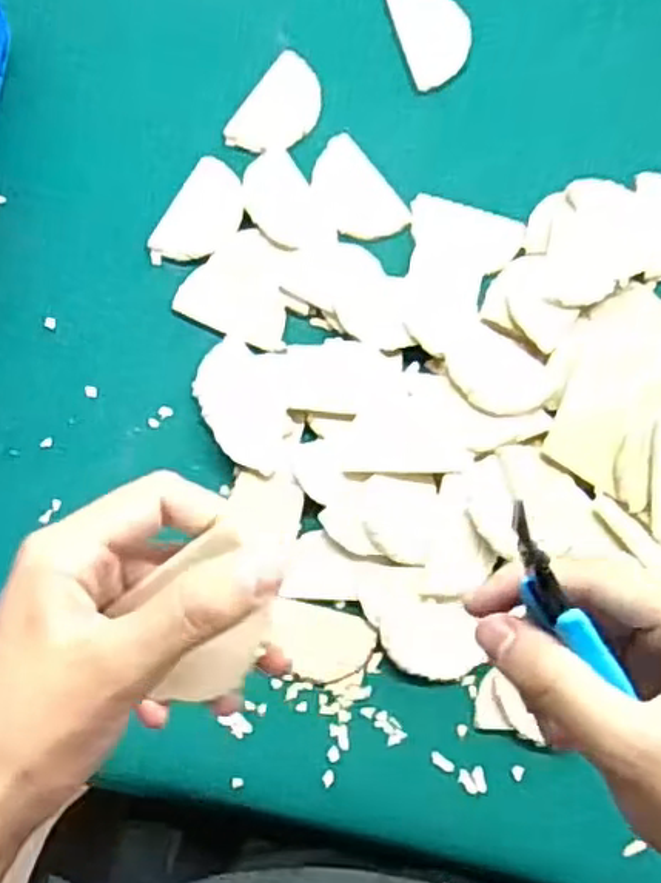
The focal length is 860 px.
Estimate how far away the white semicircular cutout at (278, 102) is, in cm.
54.5
